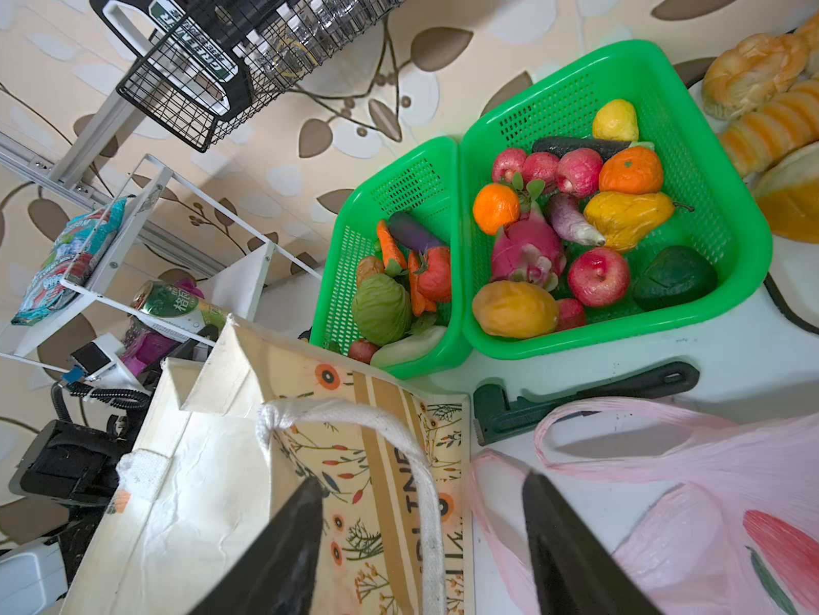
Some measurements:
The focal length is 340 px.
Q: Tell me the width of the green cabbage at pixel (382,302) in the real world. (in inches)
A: 3.4 in
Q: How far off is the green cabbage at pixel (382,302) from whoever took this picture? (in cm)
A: 47.8 cm
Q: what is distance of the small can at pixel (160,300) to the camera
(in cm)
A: 46.4 cm
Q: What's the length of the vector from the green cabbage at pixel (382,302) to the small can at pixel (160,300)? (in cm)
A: 30.0 cm
